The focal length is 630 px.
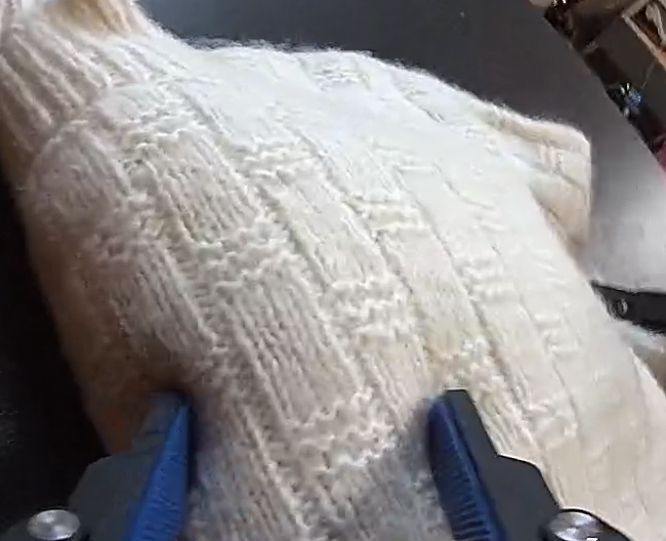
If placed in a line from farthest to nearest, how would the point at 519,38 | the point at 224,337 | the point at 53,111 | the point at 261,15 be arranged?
the point at 519,38
the point at 261,15
the point at 53,111
the point at 224,337

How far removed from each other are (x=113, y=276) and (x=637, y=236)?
41.1cm

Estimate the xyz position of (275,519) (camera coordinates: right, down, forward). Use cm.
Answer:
(-1.0, 4.6, 10.8)

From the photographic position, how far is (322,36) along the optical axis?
0.328 m

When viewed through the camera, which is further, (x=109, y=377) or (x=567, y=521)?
(x=109, y=377)

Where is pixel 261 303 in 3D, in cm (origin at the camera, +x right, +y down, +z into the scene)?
(-1.4, 0.7, 12.2)

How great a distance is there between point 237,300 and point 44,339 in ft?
0.254

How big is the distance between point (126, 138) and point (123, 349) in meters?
0.048

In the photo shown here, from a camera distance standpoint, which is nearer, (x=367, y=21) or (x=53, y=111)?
(x=53, y=111)

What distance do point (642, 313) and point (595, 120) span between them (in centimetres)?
29.6

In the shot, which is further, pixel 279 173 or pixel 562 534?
pixel 279 173

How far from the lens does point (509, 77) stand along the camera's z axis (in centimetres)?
44.3

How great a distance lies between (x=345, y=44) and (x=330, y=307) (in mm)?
249

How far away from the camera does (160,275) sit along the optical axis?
0.124 meters

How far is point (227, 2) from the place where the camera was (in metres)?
0.297

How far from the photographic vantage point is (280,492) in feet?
0.360

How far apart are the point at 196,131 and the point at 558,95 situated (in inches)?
16.66

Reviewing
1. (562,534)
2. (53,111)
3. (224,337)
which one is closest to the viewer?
(562,534)

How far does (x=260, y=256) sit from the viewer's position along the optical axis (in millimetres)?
126

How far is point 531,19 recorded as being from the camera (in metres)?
0.557

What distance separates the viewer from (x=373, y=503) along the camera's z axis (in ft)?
0.368

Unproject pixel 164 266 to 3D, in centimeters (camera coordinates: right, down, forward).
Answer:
(-3.4, -0.1, 12.4)

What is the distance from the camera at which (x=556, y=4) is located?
2.337m
